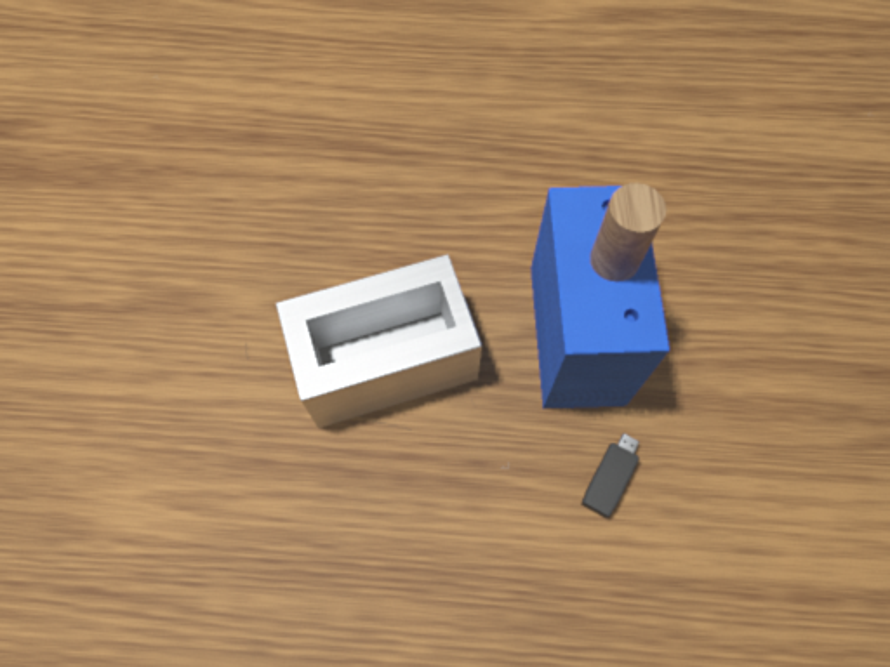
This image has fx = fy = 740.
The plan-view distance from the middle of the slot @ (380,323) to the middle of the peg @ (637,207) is 0.094 m.
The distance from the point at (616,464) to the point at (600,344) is 0.073 m.
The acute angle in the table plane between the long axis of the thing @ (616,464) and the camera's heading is 31°.
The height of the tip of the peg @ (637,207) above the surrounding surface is 0.038 m.
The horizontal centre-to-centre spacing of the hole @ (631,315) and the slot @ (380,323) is 0.098 m.
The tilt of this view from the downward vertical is 22°.
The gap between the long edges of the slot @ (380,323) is 0.023 m.
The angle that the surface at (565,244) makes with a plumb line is 89°.
